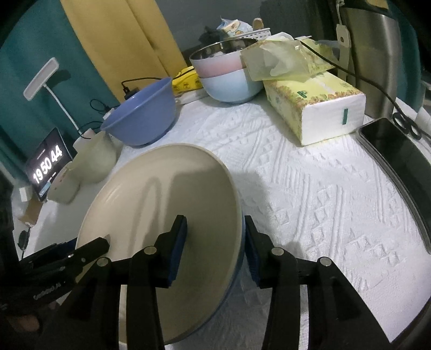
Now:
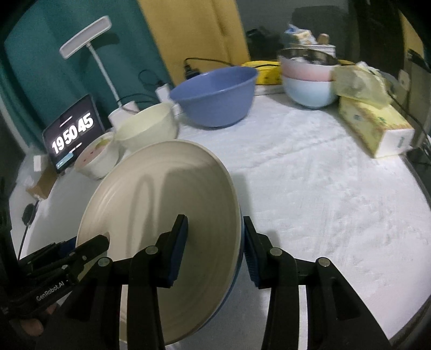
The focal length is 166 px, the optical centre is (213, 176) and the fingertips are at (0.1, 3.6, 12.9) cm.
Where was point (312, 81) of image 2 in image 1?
[226, 73]
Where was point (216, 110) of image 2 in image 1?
[137, 128]
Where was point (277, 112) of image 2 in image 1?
[201, 116]
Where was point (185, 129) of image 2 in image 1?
[126, 149]
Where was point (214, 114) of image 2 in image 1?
[138, 133]
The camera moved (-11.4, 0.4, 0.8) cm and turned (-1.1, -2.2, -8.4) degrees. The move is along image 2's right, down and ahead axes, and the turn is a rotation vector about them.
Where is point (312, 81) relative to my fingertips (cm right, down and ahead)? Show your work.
Match in image 1: (226, 73)
Lens distortion: too large to triangulate
Depth ≈ 19.5 cm
Right of the camera ≈ 15.5 cm
Down from the camera ≈ -14.9 cm
From the fingertips = (right, down, depth) - fingertips = (15.5, -14.9, 19.5) - (0.1, 3.6, 12.9) = (15.4, -18.5, 6.6) cm
Would the fingertips close on that exact spot? no
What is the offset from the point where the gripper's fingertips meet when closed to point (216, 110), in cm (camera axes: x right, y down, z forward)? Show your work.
Match in image 1: (137, 128)
Lens distortion: too large to triangulate
Depth ≈ 23.5 cm
Right of the camera ≈ 0.5 cm
Down from the camera ≈ -9.8 cm
From the fingertips = (right, down, depth) - fingertips = (0.5, -9.8, 23.5) - (0.1, 3.6, 12.9) = (0.4, -13.4, 10.6) cm
Would the fingertips close on that exact spot? no
